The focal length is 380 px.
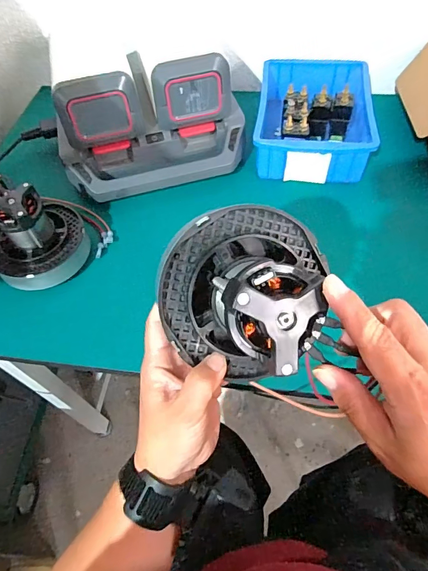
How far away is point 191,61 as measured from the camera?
516 millimetres

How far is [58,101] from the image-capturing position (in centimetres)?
49.4

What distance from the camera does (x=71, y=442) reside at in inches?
42.78

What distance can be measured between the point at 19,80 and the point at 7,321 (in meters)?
0.572

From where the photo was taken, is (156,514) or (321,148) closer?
(156,514)

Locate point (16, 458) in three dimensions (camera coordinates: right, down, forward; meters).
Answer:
(-0.481, 0.421, 0.924)

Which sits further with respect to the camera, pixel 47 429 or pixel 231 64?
pixel 47 429

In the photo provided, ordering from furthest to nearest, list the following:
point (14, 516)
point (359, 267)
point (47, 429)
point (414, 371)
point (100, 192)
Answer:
point (47, 429) → point (14, 516) → point (100, 192) → point (359, 267) → point (414, 371)

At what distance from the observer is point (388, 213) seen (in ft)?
1.822

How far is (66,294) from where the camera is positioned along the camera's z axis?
0.636 m

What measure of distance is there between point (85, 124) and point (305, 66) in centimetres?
40.5

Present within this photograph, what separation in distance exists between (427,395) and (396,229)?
40.5 cm

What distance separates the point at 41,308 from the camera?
0.604 metres

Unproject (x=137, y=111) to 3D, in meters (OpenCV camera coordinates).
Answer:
(-0.107, -0.246, 0.535)

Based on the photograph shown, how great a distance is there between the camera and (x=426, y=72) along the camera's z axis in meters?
0.626

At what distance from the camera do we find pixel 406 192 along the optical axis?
572mm

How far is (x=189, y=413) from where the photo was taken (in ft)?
0.863

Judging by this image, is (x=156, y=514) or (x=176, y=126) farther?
(x=176, y=126)

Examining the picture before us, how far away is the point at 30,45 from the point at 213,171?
49.2 cm

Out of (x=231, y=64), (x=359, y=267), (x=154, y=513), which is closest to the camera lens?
(x=154, y=513)

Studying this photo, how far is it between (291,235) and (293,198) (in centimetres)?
33.1

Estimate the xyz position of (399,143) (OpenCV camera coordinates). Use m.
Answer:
(0.302, -0.231, 0.616)

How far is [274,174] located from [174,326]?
403 mm
